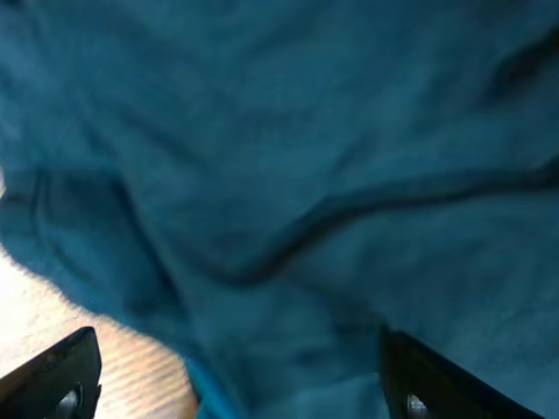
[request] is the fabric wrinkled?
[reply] yes, it has folds
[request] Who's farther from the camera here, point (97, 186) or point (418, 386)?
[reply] The farther one is point (97, 186).
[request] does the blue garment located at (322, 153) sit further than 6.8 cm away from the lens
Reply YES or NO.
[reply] YES.
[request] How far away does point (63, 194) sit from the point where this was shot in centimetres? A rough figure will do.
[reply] Point (63, 194) sits about 10 cm away.
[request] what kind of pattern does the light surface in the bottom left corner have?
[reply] light and brown streaks, like wood grain
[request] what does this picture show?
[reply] a close, blurry view of rumpled dark teal-blue fabric on a light brown surface, with two black gripper fingers at the bottom edge.
